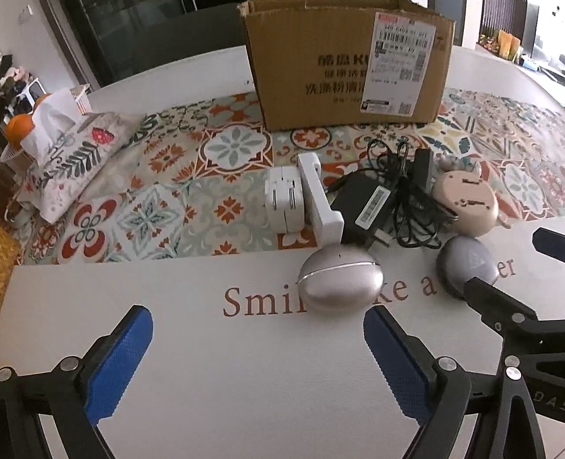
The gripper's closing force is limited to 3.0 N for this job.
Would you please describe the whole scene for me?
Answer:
A white table is partly covered by a patterned tile-style mat, with a brown cardboard box standing at the back. Rounded silver and grey cases, white blocks and black adapters with tangled cables are gathered towards the right, and a patterned pouch with white tissue lies on the left. Black gripper parts with blue pads reach in from the bottom of the view.
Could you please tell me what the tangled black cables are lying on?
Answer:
On the patterned mat.
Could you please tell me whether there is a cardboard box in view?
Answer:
Yes, there is.
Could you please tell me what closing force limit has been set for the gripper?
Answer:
The gripper's closing force is limited to 3.0 N.
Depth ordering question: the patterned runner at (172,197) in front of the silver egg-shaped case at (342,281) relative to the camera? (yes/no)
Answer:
No
